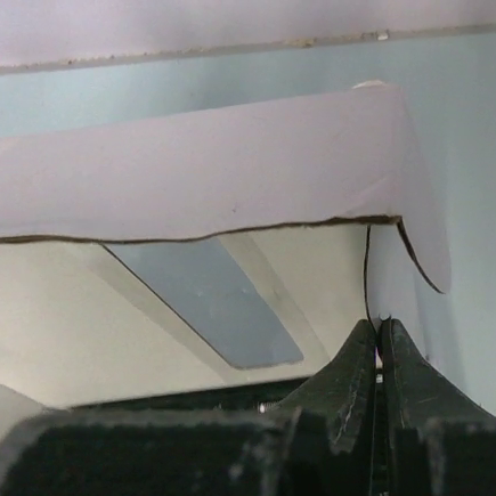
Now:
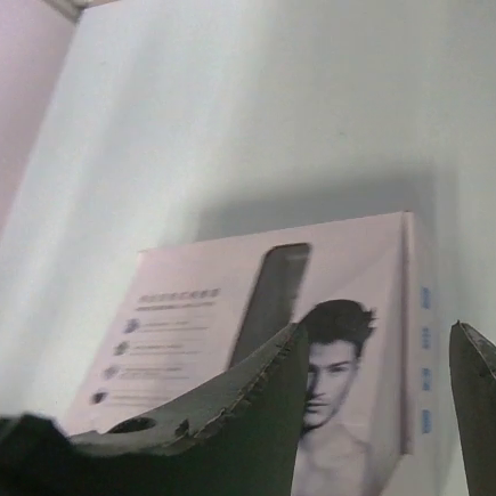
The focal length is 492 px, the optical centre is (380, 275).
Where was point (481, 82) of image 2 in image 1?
[449, 208]
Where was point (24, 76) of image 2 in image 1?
out of view
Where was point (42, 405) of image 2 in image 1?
out of view
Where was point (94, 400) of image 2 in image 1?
out of view
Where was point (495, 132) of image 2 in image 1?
[473, 259]
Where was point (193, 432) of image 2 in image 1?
on the gripper
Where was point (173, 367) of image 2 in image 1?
out of view
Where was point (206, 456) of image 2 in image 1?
on the gripper
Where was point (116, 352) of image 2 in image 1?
out of view
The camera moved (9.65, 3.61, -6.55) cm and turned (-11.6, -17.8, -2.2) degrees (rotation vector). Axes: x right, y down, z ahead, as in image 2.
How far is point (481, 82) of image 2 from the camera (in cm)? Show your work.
In image 1: (449, 208)
Lens distortion: small
With the camera's turn undone = (449, 208) rotated by (11.6, 17.8, 2.2) degrees = (632, 95)
Shift in x = 632 - 481 = 151 px
Pixels from centre = 632 - 380 = 252 px
Depth = (focal length · move right - pixels from centre · move ahead) / shift = (492 · 9.65 - 252 · (-6.55)) / 151 = (4747.8 - (-1650.6)) / 151 = 6398.4 / 151 = 42.4 cm
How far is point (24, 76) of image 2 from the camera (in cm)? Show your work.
In image 1: out of view, so can't triangulate
Depth ≈ 74.6 cm
